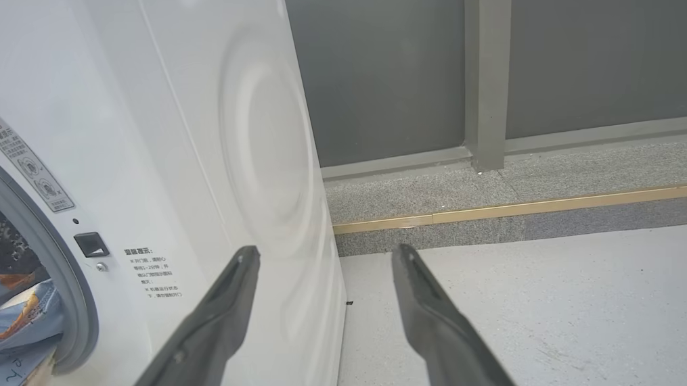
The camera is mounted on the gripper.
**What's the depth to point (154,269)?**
24.3 cm

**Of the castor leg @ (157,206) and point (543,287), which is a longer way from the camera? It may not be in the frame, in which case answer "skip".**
skip

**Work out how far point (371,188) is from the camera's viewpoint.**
119.3 cm

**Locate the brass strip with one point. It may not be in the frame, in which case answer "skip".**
(571,200)

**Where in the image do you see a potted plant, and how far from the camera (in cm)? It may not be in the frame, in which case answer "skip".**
skip

